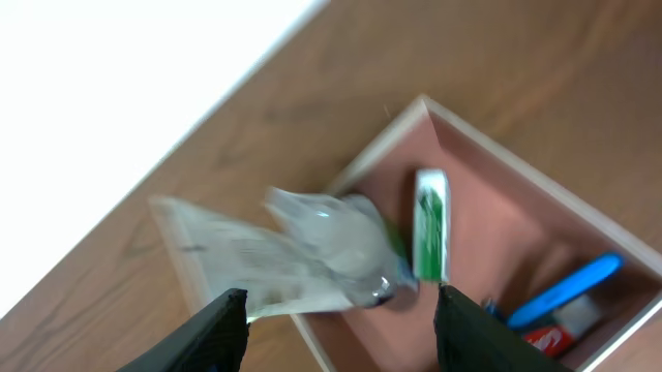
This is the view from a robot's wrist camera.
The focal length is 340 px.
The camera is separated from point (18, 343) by 520 mm.
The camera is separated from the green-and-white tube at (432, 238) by 258 mm.
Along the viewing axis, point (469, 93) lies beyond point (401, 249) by 90 mm.
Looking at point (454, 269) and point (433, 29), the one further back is point (433, 29).
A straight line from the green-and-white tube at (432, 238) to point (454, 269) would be 62 mm long.
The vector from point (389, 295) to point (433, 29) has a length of 326 mm.
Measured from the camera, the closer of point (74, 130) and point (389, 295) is point (389, 295).
